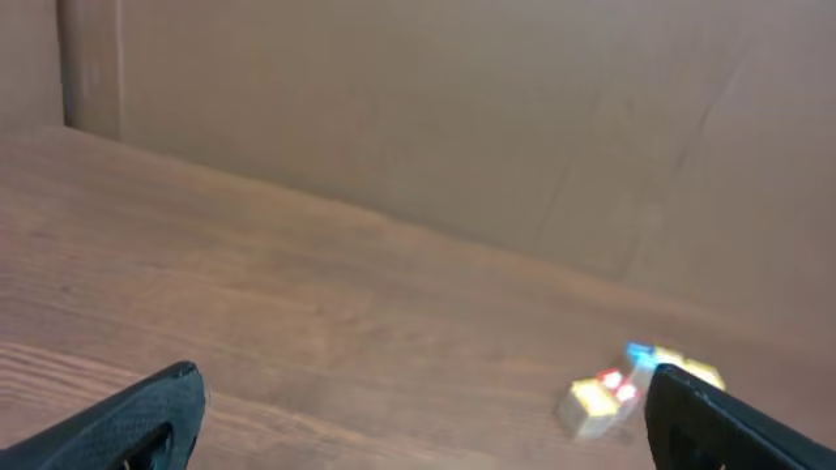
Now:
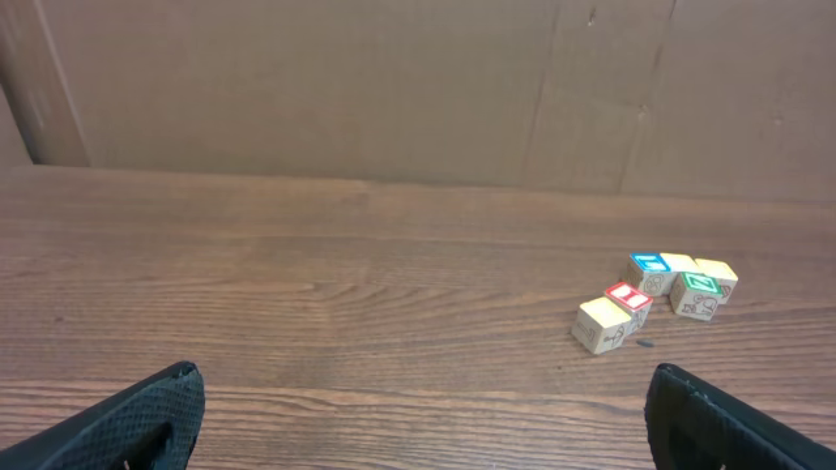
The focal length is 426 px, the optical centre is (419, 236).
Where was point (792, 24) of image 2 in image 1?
[805, 160]
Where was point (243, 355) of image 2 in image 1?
[238, 365]
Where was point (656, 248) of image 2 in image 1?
[651, 341]
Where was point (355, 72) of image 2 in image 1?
[397, 112]
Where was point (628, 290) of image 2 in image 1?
[619, 378]
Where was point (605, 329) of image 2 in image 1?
[590, 417]
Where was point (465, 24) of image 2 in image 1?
[509, 92]
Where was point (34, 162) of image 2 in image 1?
[67, 124]
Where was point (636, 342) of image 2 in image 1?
[618, 432]
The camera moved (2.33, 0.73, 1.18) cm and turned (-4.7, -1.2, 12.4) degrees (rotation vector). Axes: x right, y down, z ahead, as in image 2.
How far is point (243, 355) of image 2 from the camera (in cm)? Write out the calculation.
Match in image 1: (238, 365)
Lens distortion: small
Corrected for the turn = (238, 365) rotated by (4.7, 1.2, -12.4) degrees = (280, 361)
Shift in x = 280 - 243 = 37 px
Pixels from centre = 280 - 419 = -139 px
Depth = (focal length * move right - pixels from centre * move ahead) / shift = (426 * 2.33 - (-139) * 1.18) / 37 = (992.58 - (-164.02)) / 37 = 1156.6 / 37 = 31.3 cm
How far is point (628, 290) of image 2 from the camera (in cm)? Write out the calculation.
Match in image 1: (619, 378)
Lens distortion: small
Corrected for the turn = (619, 378) rotated by (4.7, 1.2, -12.4) degrees = (648, 295)
Shift in x = 648 - 628 = 20 px
Pixels from centre = 648 - 419 = 229 px
Depth = (focal length * move right - pixels from centre * move ahead) / shift = (426 * 2.33 - 229 * 1.18) / 20 = (992.58 - 270.22) / 20 = 722.36 / 20 = 36.1 cm
